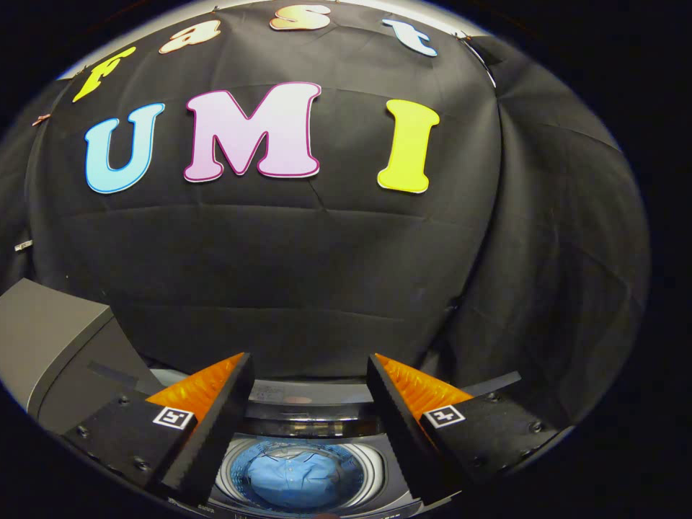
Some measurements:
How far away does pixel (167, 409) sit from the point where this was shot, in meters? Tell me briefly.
Close to 0.051 metres.
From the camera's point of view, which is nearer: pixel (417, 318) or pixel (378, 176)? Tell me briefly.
Pixel (378, 176) is in front.
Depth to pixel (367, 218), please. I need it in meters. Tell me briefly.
Its depth is about 0.577 metres.
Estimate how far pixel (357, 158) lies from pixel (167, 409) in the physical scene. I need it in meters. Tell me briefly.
roughly 0.585 metres
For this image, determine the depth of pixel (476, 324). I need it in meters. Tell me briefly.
0.706 metres from the camera.
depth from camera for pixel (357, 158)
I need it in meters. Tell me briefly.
0.509 metres, roughly.
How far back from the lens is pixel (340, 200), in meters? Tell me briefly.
0.546 metres, roughly.
